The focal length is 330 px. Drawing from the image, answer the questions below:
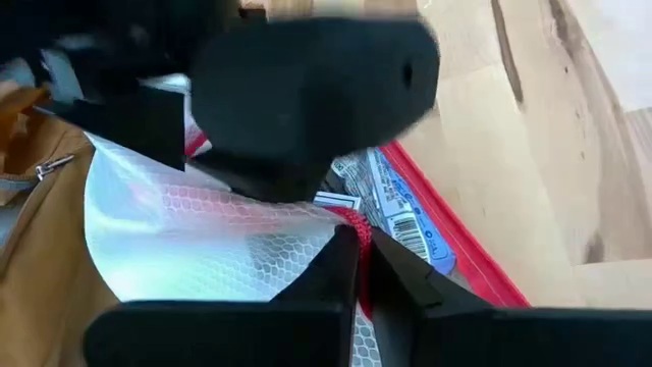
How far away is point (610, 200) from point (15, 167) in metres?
0.397

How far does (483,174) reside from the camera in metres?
0.184

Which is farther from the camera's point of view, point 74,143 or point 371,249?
point 74,143

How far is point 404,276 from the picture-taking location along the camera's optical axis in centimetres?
6.9

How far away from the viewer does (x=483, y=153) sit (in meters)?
0.189

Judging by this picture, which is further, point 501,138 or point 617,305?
point 501,138

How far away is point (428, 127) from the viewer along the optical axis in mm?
213

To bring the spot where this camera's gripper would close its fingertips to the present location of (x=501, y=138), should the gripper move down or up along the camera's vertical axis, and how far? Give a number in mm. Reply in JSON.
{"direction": "up", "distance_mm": 47}

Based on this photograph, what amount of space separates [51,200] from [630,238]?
0.342 m

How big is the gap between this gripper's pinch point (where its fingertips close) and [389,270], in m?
0.037

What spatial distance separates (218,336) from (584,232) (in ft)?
0.576

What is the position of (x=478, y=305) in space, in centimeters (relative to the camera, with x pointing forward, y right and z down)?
(5.8, 2.6, 2.1)

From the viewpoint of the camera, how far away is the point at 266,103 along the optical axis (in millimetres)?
66

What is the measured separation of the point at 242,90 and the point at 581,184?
17.1 centimetres

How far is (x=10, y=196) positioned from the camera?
0.256m

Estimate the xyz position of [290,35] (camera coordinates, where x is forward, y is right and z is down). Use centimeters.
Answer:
(6.1, -0.7, -2.8)

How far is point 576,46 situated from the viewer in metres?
0.191

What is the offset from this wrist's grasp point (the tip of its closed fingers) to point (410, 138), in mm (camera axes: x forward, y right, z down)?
(106, 43, -51)

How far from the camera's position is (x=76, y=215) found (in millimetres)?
238

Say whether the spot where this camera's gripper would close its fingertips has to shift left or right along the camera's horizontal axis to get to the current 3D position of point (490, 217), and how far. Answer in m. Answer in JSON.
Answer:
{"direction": "right", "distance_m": 0.075}

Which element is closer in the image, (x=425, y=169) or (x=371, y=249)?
(x=371, y=249)

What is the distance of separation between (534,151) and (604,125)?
0.110ft

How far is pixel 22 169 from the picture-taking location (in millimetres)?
260

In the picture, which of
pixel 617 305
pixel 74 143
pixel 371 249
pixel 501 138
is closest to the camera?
pixel 371 249

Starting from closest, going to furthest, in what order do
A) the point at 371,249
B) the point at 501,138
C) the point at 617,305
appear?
the point at 371,249 < the point at 617,305 < the point at 501,138

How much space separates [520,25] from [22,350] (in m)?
0.362

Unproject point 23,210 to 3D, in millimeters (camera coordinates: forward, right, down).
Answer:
(219, -205, 16)
